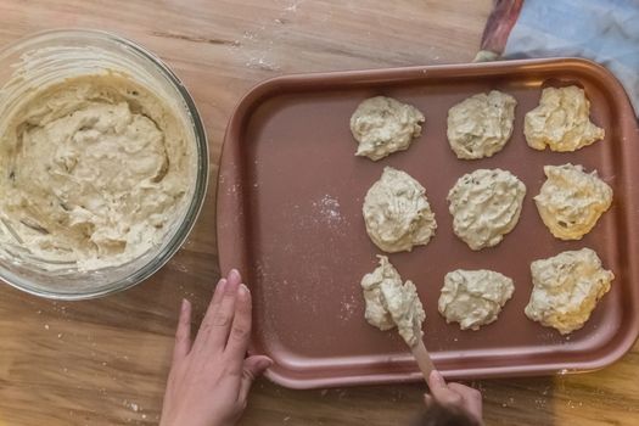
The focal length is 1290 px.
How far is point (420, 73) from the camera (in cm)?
131.5
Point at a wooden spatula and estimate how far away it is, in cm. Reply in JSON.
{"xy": [422, 356], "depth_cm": 129.9}
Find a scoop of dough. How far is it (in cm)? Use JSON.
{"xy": [567, 289], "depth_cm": 132.5}
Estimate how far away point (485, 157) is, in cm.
133.9
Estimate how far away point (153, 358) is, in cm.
135.3
